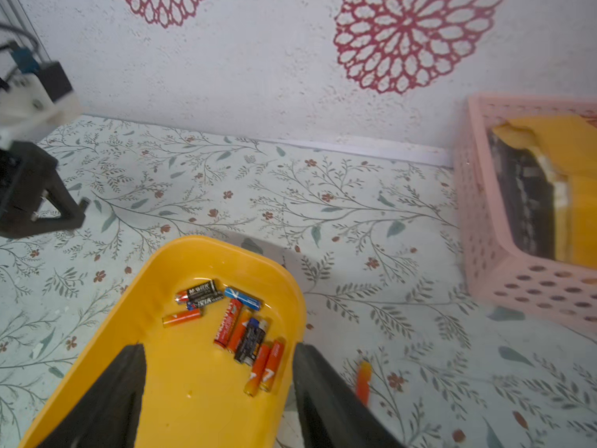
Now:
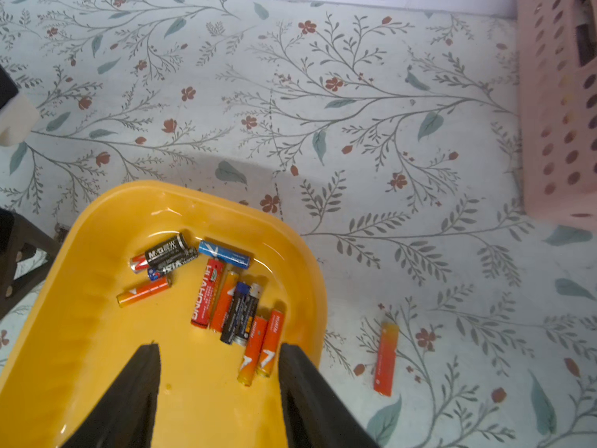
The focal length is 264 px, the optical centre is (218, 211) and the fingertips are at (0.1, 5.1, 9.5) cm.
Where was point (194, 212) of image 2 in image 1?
[224, 265]
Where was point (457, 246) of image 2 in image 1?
[419, 313]
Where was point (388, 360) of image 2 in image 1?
[365, 394]
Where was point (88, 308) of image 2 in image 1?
[142, 322]
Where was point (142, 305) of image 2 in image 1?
[180, 327]
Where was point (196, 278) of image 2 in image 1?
[221, 311]
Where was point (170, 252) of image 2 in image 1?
[204, 291]
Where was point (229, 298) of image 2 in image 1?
[243, 328]
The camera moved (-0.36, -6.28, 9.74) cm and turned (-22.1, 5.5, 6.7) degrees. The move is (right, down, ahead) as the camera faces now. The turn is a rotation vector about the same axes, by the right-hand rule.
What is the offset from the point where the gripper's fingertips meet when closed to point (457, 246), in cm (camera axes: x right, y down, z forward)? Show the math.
Same point in image 1: (419, 313)
Lens distortion: small
Without the rotation = (419, 313) rotated by (22.1, -5.5, -6.7) degrees = (376, 184)
Disparity in x = 376 − 457 = -81 px
Pixels from centre = 376 − 218 = 158 px
Depth = (focal length × move right − pixels from centre × move ahead) ÷ disparity = (264 × (-0.36) − 158 × 9.74) ÷ (-81) = (-95.04 − 1538.92) ÷ (-81) = -1633.96 ÷ (-81) = 20.2 cm
Right of the camera ≈ 18.4 cm
Down from the camera ≈ 2.5 cm
From the fingertips = (right, down, depth) − fingertips = (18.4, 2.5, 20.2) − (0.1, 5.1, 9.5) = (18.3, -2.6, 10.7) cm
Between the fingers? no
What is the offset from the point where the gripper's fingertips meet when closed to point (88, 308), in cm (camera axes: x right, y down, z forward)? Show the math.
Same point in image 1: (142, 322)
Lens distortion: small
Without the rotation = (142, 322) rotated by (22.1, -5.5, -6.7) degrees = (128, 225)
Disparity in y = 225 − 308 = -83 px
Pixels from centre = 225 − 211 = 14 px
Depth = (focal length × move down − pixels from centre × move ahead) ÷ disparity = (264 × (-6.28) − 14 × 9.74) ÷ (-83) = (-1657.92 − 136.36) ÷ (-83) = -1794.28 ÷ (-83) = 21.6 cm
Right of the camera ≈ -10.7 cm
Down from the camera ≈ 7.4 cm
From the fingertips = (right, down, depth) − fingertips = (-10.7, 7.4, 21.6) − (0.1, 5.1, 9.5) = (-10.8, 2.3, 12.1) cm
Between the fingers? no
